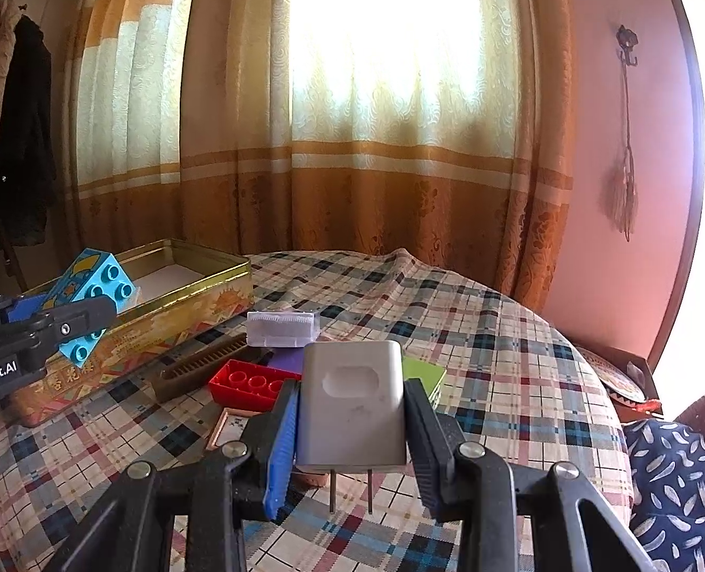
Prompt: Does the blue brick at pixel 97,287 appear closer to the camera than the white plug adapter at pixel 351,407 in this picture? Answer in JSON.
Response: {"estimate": false}

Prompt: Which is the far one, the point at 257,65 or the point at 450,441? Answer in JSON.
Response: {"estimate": "point at 257,65"}

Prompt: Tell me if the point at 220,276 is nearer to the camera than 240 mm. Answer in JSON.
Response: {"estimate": false}

